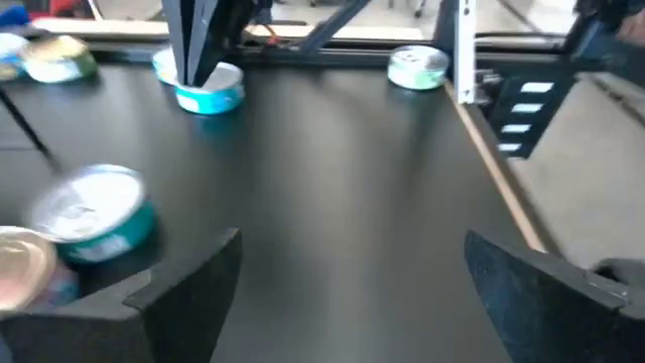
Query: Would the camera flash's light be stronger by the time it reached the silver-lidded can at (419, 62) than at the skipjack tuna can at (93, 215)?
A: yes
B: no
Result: B
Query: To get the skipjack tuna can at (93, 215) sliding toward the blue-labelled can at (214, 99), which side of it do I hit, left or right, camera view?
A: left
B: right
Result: A
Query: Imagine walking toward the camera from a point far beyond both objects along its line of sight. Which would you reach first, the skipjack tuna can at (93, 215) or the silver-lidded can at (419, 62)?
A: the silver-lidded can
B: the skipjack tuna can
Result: A
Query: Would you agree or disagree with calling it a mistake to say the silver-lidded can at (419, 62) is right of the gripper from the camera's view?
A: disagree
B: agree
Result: A
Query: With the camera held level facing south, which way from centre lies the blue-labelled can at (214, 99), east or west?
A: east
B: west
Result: A
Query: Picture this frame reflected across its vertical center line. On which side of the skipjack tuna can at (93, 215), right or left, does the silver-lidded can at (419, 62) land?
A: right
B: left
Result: B
